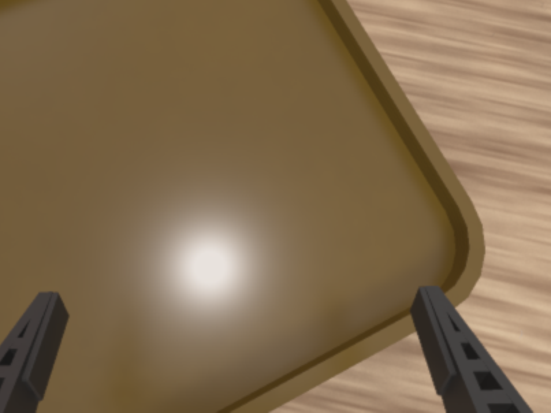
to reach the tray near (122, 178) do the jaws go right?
No
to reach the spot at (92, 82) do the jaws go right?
No
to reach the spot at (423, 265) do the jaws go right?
Yes
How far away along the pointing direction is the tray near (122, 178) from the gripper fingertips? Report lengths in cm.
Roughly 7.5 cm.
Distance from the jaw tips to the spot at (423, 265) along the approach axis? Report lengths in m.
Something like 0.045 m.
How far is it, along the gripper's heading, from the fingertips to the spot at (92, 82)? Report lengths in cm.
Roughly 11.3 cm.
